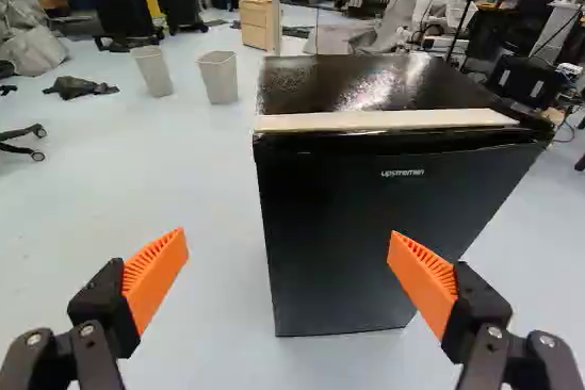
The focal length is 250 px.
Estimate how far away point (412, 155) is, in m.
0.394
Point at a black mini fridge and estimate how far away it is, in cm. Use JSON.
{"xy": [376, 145], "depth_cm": 38.7}
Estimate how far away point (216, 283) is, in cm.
100.5
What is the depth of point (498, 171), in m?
0.429
